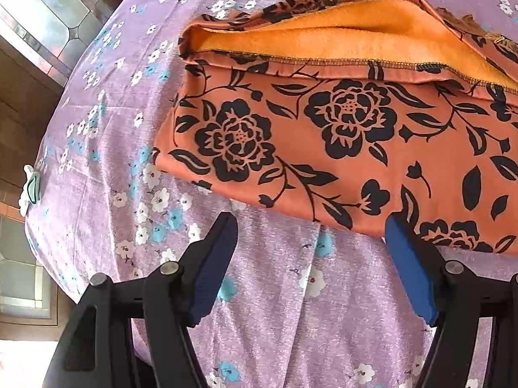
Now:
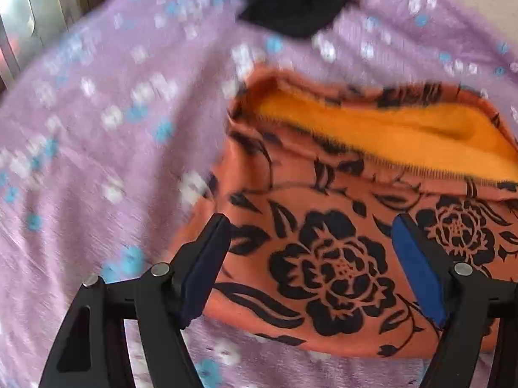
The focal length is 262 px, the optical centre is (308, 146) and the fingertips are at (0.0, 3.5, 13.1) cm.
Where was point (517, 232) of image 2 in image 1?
[439, 116]
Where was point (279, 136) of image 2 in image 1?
[207, 60]
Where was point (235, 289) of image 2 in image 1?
[178, 153]
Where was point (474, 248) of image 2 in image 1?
[368, 125]
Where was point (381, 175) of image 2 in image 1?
[283, 71]
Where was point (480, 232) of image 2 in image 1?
[378, 111]
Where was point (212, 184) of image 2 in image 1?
[176, 98]
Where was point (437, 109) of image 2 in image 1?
[342, 9]
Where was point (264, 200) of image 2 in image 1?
[199, 100]
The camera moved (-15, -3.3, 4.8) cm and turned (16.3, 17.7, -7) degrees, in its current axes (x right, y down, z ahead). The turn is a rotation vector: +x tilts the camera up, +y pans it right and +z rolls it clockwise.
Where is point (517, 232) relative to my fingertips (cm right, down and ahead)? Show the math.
In image 1: (439, 116)
Lens distortion: too large to triangulate
Depth by eye: about 17.8 cm
Right of the camera: about 19.7 cm
Down from the camera: about 8.1 cm
From the fingertips = (right, down, depth) - fingertips = (19.7, 8.1, 17.8) - (0.0, 3.5, 13.1) = (19.7, 4.6, 4.7) cm
Between the fingers? no
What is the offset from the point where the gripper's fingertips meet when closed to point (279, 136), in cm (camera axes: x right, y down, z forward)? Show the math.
In image 1: (207, 60)
Lens distortion: too large to triangulate
Depth by eye: about 17.9 cm
Right of the camera = (x - centre x) * depth / focal length = (279 - 308) * 17.9 / 262 = -2.0 cm
Down from the camera = (y - centre y) * depth / focal length = (136 - 146) * 17.9 / 262 = -0.7 cm
From the fingertips = (right, down, depth) - fingertips = (-2.0, -0.7, 17.9) - (0.0, 3.5, 13.1) = (-2.0, -4.2, 4.8) cm
Between the fingers? no
